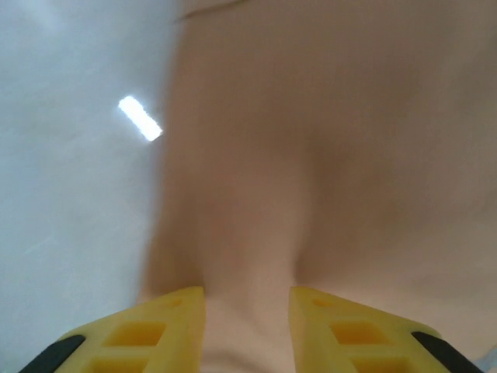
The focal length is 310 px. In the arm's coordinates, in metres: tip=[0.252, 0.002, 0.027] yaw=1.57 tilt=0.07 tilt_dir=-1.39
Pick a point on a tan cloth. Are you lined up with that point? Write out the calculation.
Tan cloth: at (331, 137)
Going straight down, the gripper lands at: (248, 274)
Gap right in the image ~ 0.022 m
Gap up in the image ~ 0.049 m
Image right, in the arm's axes = (cos(yaw), sin(yaw)) = (cos(1.57), sin(1.57)) = (0.001, 1.000)
Image up, in the arm's axes = (-sin(yaw), cos(yaw)) = (-1.000, 0.001)
Move = gap right * image right + gap up * image up = 0.022 * (0.001, 1.000) + 0.049 * (-1.000, 0.001) = (-0.049, 0.022) m
Target = tip + move = (0.252, 0.002) + (-0.049, 0.022) = (0.203, 0.024) m
Length of the move = sqrt((-0.049)**2 + 0.022**2) = 0.054 m
Lined up (within 0.02 m)? 0.054 >= 0.02, so no
